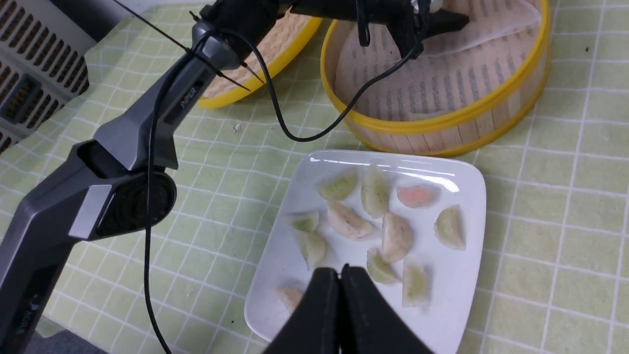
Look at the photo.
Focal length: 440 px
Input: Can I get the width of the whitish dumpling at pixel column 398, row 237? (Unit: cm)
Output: 3.4
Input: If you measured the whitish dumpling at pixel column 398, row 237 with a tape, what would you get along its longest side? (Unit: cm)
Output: 4.9
